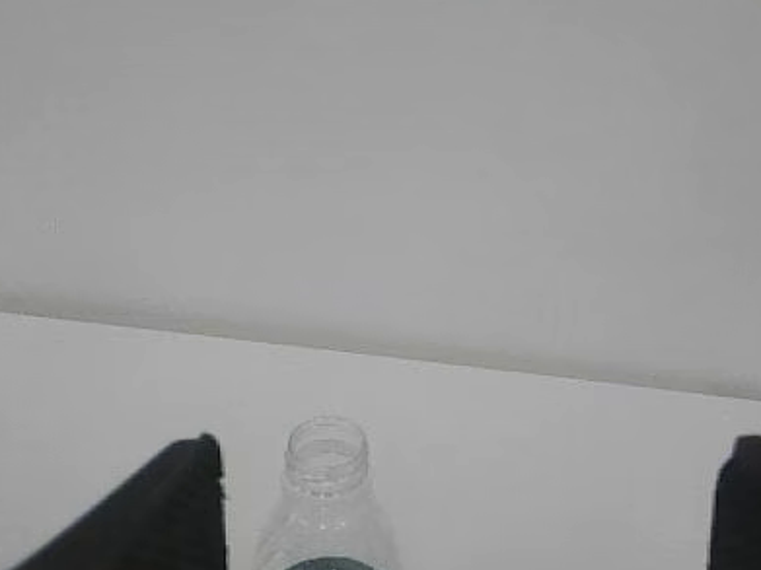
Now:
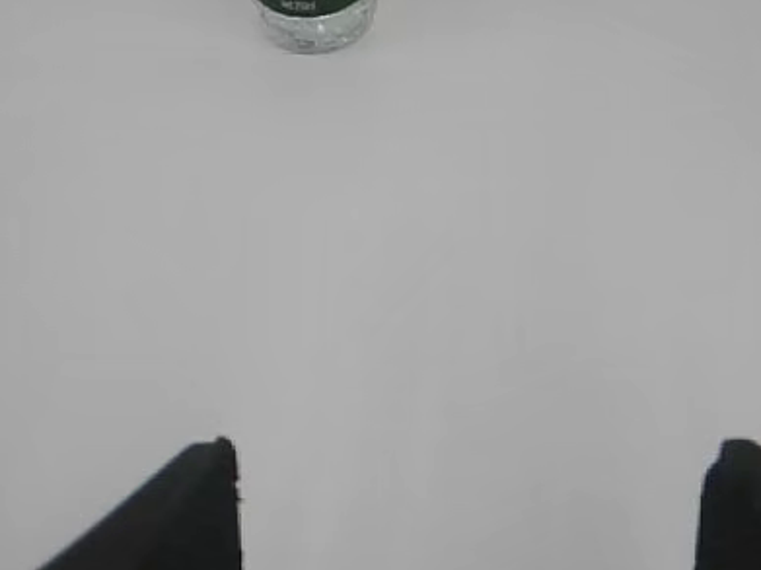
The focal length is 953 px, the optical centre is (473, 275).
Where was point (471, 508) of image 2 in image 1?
out of view
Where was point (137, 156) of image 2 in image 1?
out of view
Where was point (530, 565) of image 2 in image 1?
out of view
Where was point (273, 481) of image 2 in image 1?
out of view
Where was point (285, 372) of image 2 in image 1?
out of view
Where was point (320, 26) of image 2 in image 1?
out of view
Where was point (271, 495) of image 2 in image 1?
out of view
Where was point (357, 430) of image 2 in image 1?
out of view
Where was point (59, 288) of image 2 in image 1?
out of view
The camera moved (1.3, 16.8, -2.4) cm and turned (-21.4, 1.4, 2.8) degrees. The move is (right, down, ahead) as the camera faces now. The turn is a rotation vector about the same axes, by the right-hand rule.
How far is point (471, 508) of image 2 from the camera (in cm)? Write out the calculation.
Same point in image 1: out of view, so can't triangulate
Depth by eye ≈ 33.5 cm
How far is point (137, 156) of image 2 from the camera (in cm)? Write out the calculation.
Same point in image 1: out of view, so can't triangulate
Depth by eye ≈ 43.0 cm
